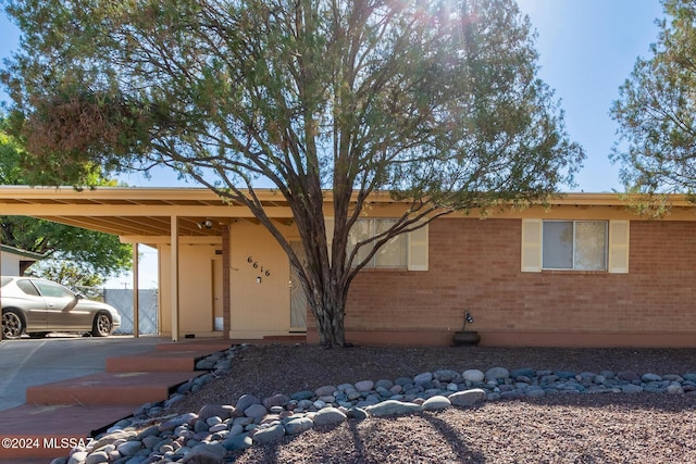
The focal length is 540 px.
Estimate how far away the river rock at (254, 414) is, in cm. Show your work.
Edge pixels: (249, 418), (263, 405)
True span ≈ 20.0 cm
Apparent span = sqrt((263 - 249)^2 + (418 - 405)^2) = 19 px
Distance from the camera = focal length * true span / apparent span = 540 * 20.0 / 19 = 568.4 cm
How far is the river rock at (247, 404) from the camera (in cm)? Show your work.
Edge pixels: (233, 416), (257, 397)
True span ≈ 33.8 cm
Apparent span = sqrt((257 - 233)^2 + (416 - 397)^2) = 31 px
Distance from the camera = focal length * true span / apparent span = 540 * 33.8 / 31 = 588.8 cm
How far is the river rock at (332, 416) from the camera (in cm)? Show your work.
Edge pixels: (312, 421), (346, 414)
True span ≈ 32.0 cm
Apparent span = sqrt((346 - 312)^2 + (421 - 414)^2) = 35 px
Distance from the camera = focal length * true span / apparent span = 540 * 32.0 / 35 = 493.7 cm
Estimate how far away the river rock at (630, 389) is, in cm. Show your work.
Edge pixels: (621, 388), (643, 388)
True span ≈ 26.7 cm
Apparent span = 643 - 621 = 22 px
Distance from the camera = focal length * true span / apparent span = 540 * 26.7 / 22 = 655.4 cm
